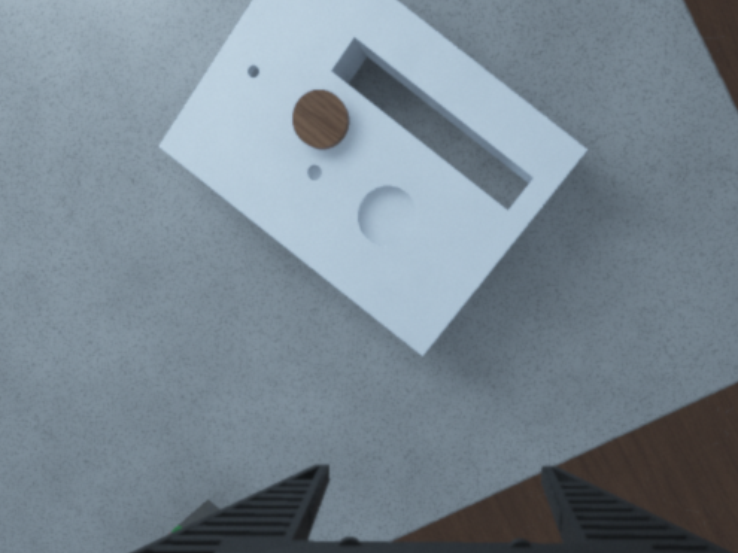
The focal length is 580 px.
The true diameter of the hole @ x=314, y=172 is 9 millimetres.
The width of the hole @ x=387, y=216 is 36 millimetres.
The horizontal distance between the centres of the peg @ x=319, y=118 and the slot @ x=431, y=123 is 64 millimetres.
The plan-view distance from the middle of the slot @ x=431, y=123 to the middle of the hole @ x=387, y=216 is 58 millimetres.
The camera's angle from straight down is 12°.
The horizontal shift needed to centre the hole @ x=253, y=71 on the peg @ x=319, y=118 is 50 millimetres.
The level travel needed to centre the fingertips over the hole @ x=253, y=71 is 211 millimetres.
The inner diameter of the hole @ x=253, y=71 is 7 millimetres.
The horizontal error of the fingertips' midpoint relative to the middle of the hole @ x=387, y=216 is 98 millimetres.
